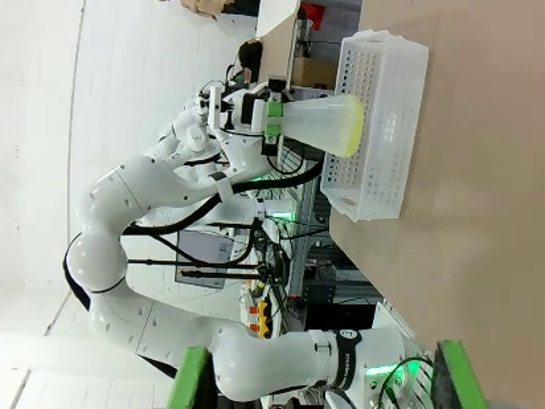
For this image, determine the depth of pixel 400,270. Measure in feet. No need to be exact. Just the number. 2
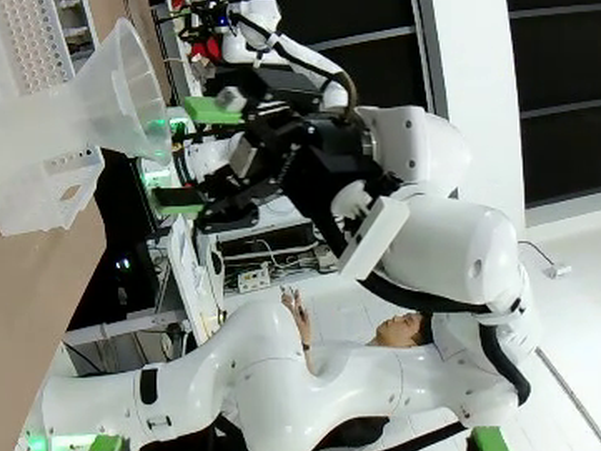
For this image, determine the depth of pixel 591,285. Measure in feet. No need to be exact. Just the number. 13
